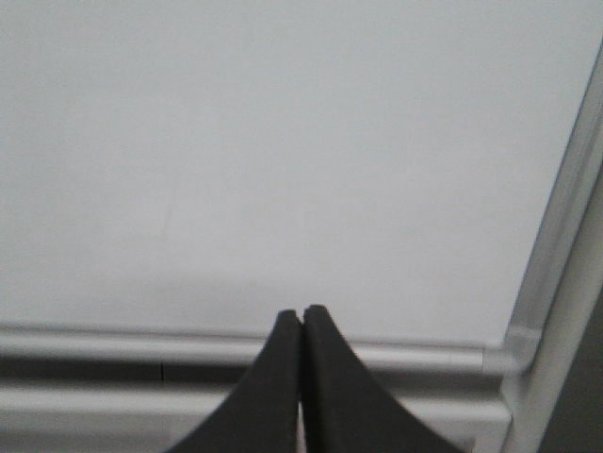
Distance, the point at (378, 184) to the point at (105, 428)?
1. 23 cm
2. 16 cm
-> 1.
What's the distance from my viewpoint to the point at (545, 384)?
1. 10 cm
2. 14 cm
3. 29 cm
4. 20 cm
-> 3.
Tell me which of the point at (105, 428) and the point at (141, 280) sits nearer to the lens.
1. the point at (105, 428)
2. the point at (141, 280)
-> 2.
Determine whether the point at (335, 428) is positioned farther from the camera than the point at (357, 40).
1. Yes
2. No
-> 2.
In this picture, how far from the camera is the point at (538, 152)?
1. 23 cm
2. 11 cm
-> 1.
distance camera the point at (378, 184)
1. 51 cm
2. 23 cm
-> 2.
